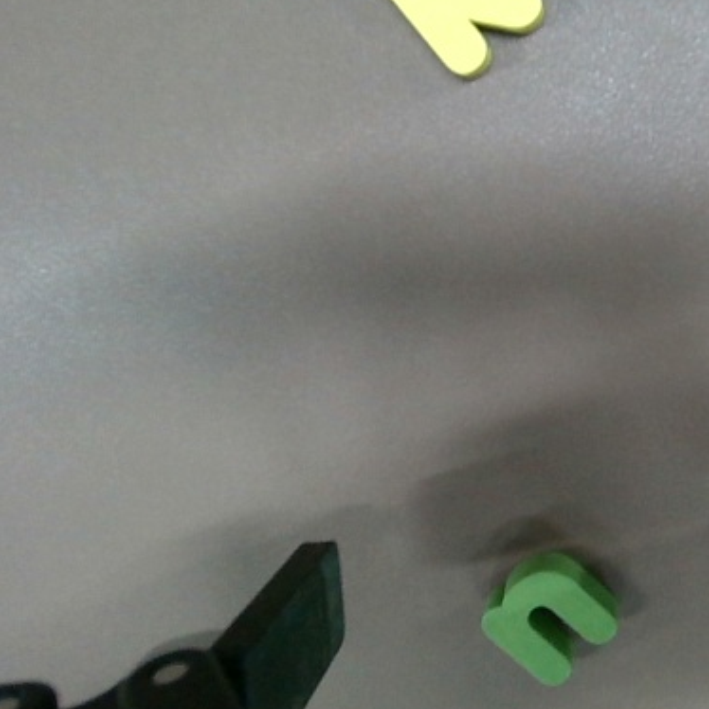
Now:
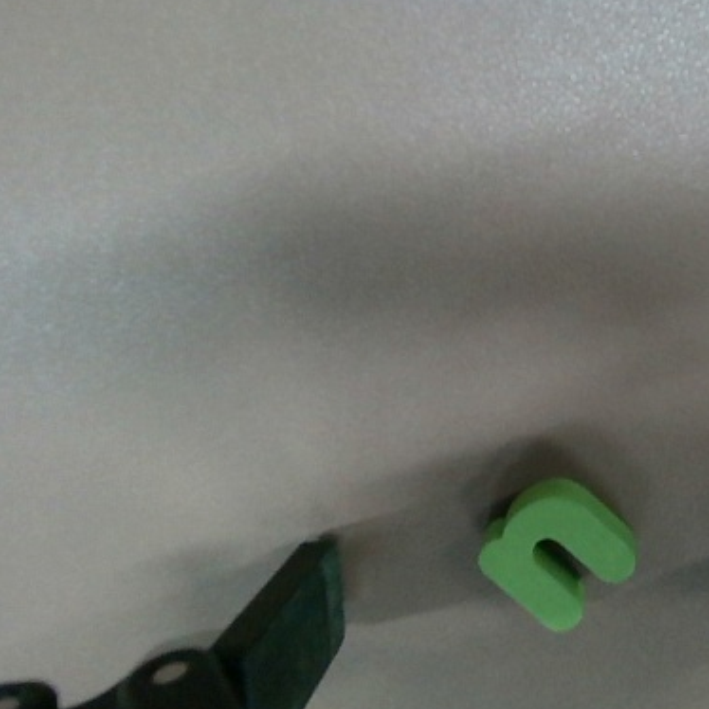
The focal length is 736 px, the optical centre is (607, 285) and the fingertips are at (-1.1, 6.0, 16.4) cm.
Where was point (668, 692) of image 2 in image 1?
out of view
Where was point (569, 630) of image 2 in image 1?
[559, 685]
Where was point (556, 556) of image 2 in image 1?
[549, 623]
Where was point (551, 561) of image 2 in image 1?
[544, 628]
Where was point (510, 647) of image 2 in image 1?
[508, 697]
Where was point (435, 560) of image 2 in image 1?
[438, 610]
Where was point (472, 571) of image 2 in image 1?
[474, 629]
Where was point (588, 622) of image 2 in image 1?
[576, 677]
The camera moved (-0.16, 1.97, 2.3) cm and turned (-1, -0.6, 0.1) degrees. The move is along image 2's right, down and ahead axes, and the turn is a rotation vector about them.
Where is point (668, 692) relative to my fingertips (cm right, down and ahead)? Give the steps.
Match in image 1: out of view, so can't triangulate
Depth ≈ 15.0 cm
Right of the camera = (x − centre x) × depth / focal length = (668 − 607) × 15.0 / 736 = 1.2 cm
Down from the camera = (y − centre y) × depth / focal length = (692 − 285) × 15.0 / 736 = 8.3 cm
Offset = (right, down, depth) − fingertips = (1.2, 8.3, 15.0) − (-1.1, 6.0, 16.4) = (2.3, 2.3, -1.4) cm
Would the fingertips close on that exact spot? no
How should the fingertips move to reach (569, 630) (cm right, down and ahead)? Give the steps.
Match in image 1: (559, 685)
Lens distortion: small, but the shift is too small to rely on once the turn is undone
Depth ≈ 14.7 cm
Right of the camera = (x − centre x) × depth / focal length = (569 − 607) × 14.7 / 736 = -0.8 cm
Down from the camera = (y − centre y) × depth / focal length = (630 − 285) × 14.7 / 736 = 6.9 cm
Offset = (right, down, depth) − fingertips = (-0.8, 6.9, 14.7) − (-1.1, 6.0, 16.4) = (0.3, 0.9, -1.7) cm
Would the fingertips close on that exact spot? yes
